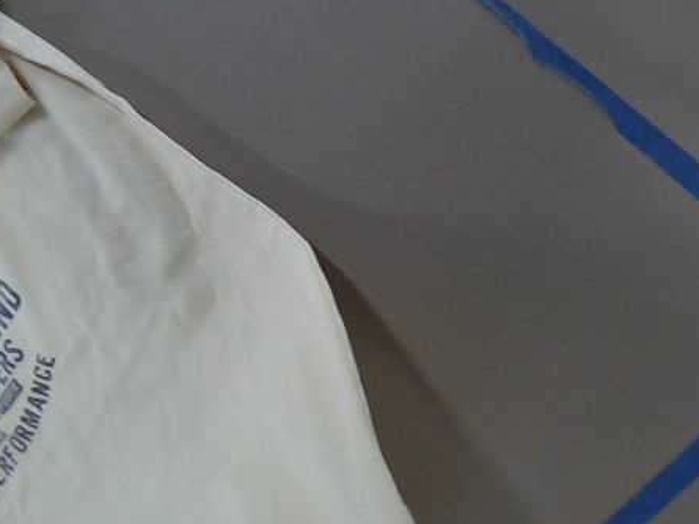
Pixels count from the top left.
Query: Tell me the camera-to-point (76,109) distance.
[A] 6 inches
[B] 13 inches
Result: [B] 13 inches
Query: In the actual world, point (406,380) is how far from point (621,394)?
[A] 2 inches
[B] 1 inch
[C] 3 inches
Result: [C] 3 inches
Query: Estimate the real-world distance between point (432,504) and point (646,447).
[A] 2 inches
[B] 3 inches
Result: [B] 3 inches
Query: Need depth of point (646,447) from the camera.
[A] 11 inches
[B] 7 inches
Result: [A] 11 inches
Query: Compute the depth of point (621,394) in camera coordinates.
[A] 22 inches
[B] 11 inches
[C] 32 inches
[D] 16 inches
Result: [B] 11 inches
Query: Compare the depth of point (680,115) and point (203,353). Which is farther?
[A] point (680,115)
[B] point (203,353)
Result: [B] point (203,353)
